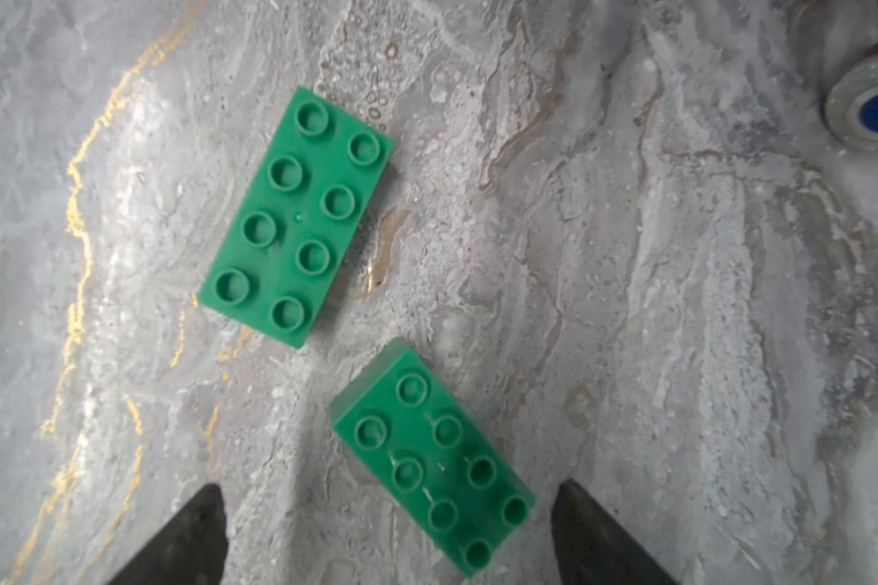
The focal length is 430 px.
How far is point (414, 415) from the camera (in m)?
0.13
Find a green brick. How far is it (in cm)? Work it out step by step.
Position in the image: (402, 424)
Endpoints: (392, 495), (472, 423)
Size in pixels = sqrt((472 - 392)^2 + (495 - 423)^2) = 108 px
Actual size: about 3.2 cm
Distance = focal length * actual size / size in pixels = 430 * 3.2 / 108 = 12.7 cm
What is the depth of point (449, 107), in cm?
14.8
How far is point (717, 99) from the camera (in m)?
0.17
